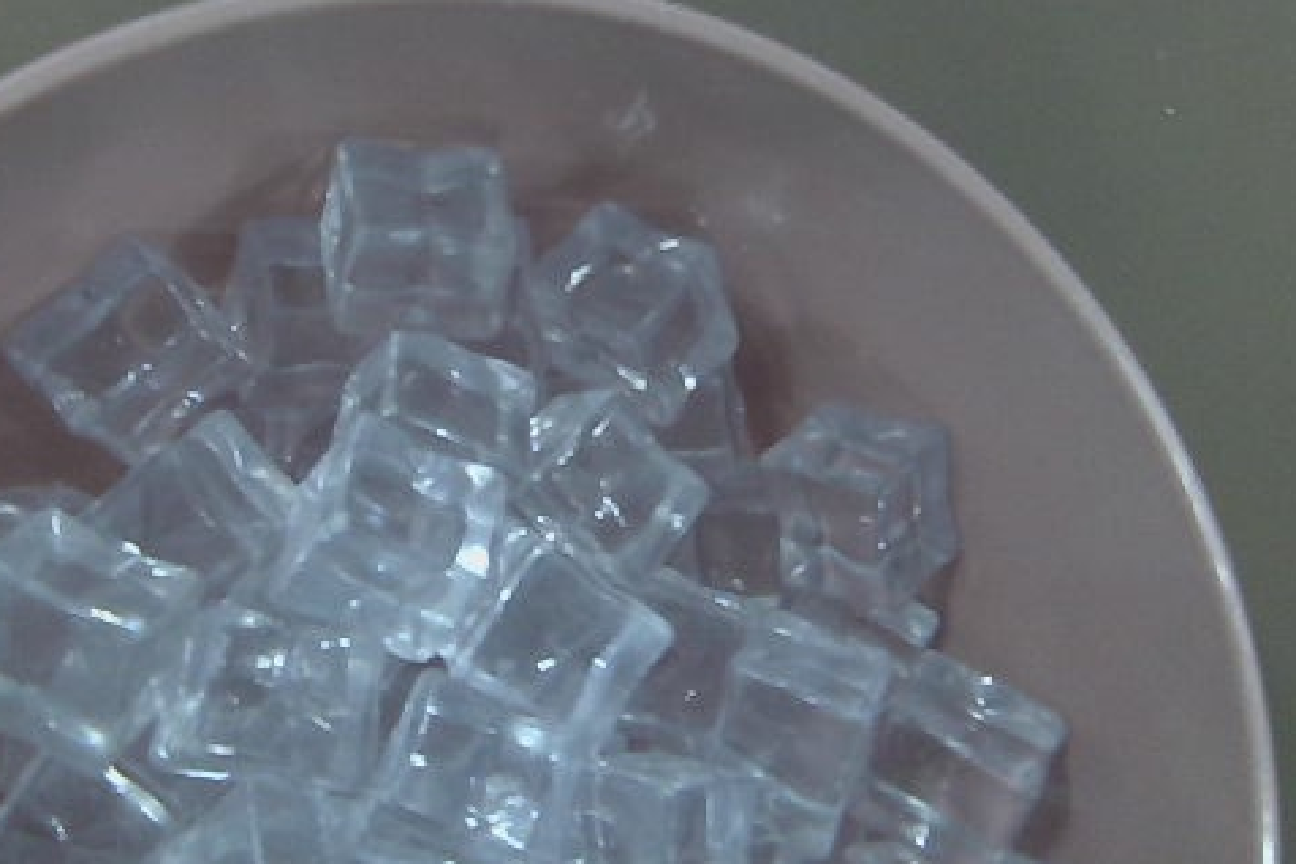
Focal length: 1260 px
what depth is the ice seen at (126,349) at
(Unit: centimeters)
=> 18.2 centimeters.
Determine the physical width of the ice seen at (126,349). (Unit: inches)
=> 1.1 inches.
